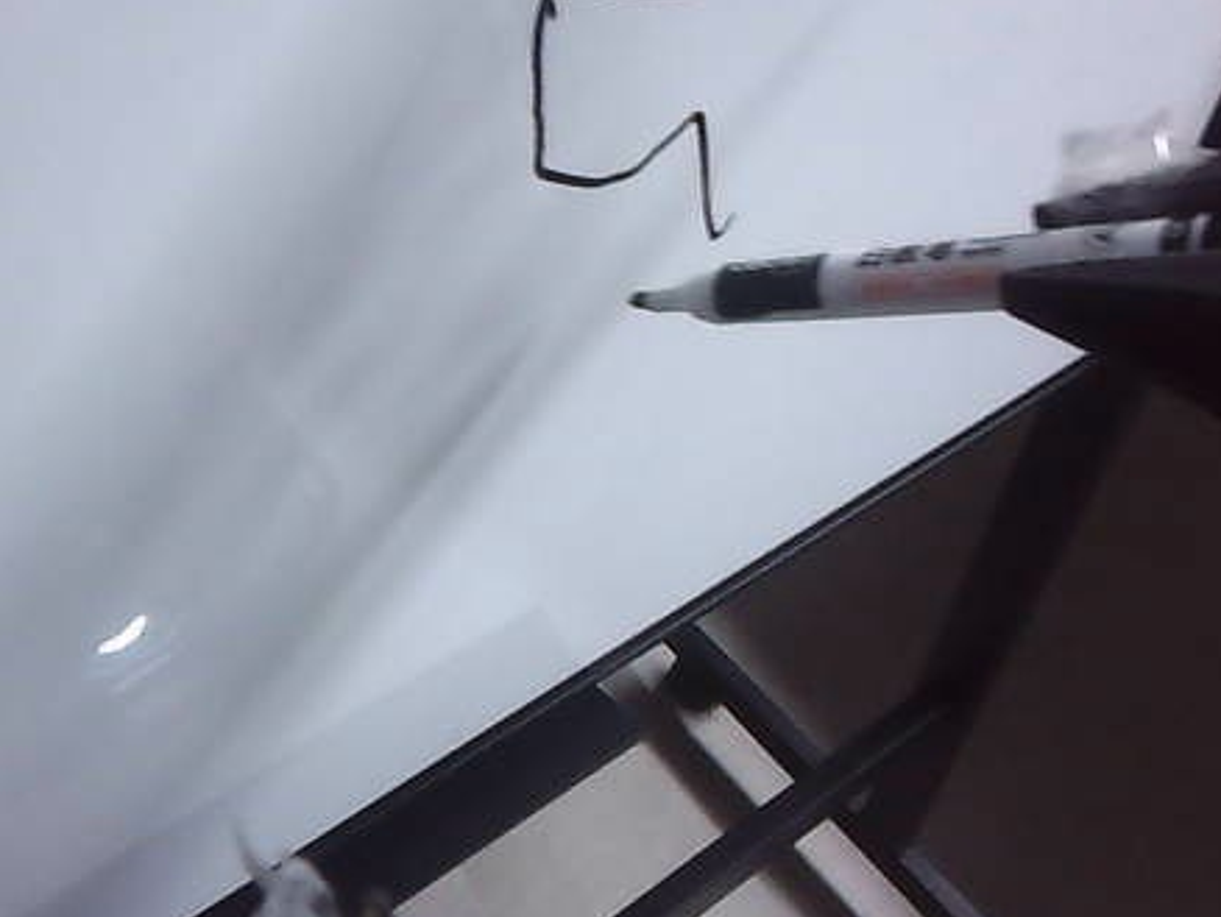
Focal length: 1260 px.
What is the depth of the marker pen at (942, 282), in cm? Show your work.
Physical size: about 1.4 cm
Endpoints: (938, 244), (945, 310)
Size in the image = sqrt((945 - 938)^2 + (310 - 244)^2) = 66 px
Distance = focal length * physical size / size in the image = 1260 * 1.4 / 66 = 26.7 cm
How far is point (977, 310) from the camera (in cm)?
25.6
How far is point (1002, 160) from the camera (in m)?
0.442
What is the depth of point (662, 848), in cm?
115.7
